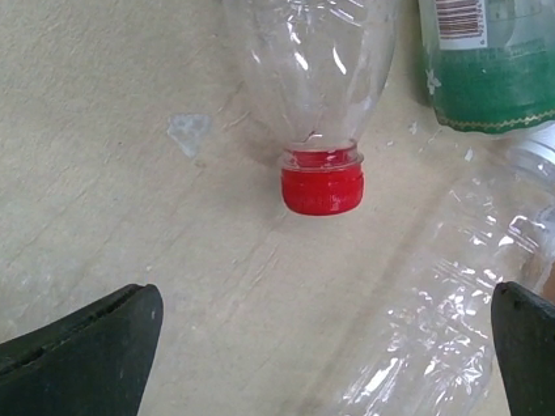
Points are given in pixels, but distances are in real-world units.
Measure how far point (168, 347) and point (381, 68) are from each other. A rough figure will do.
147mm
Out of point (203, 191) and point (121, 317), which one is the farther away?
Point (203, 191)
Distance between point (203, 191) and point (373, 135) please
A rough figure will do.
85mm
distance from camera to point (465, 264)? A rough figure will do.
304mm
